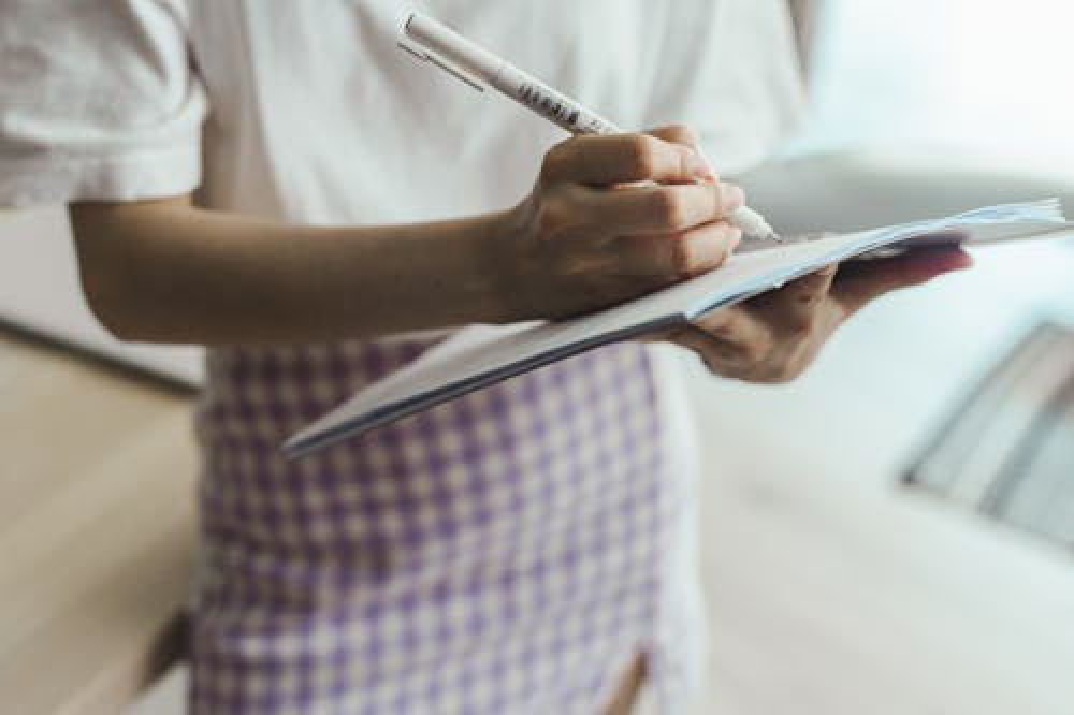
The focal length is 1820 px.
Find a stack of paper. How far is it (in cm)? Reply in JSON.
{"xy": [645, 316], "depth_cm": 55.0}
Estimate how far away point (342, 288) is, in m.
0.666
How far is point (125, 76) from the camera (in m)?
0.661
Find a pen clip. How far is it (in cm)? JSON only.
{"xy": [439, 63], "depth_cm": 60.3}
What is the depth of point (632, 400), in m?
0.868
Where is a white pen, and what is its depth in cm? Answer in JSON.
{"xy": [525, 91], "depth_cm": 60.4}
